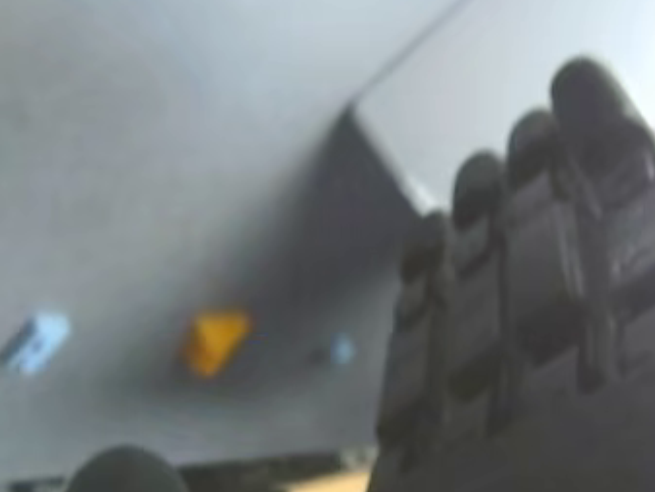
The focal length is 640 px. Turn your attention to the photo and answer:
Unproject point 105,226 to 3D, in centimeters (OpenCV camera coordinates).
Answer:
(-9.4, -0.7, 30.2)

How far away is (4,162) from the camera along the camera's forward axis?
25.5cm

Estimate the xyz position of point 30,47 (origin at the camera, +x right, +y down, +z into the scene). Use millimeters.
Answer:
(-90, -60, 226)

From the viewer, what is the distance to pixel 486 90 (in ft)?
0.864

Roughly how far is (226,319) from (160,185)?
0.129 metres

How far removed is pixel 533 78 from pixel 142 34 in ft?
0.465

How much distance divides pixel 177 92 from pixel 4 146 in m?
0.062

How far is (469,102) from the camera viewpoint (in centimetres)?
26.6

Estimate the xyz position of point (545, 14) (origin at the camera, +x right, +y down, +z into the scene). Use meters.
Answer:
(0.087, -0.092, 0.259)

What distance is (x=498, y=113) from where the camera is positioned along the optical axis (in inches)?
10.12

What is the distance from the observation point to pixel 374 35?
281 millimetres

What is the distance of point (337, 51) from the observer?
27.9cm

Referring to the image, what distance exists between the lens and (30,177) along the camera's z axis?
26.4 centimetres

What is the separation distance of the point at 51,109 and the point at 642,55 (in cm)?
21.0

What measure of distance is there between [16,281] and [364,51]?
0.180 m

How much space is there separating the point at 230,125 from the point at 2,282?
0.395 ft

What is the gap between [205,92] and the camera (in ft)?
0.879

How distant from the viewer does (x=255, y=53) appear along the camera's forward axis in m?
0.264
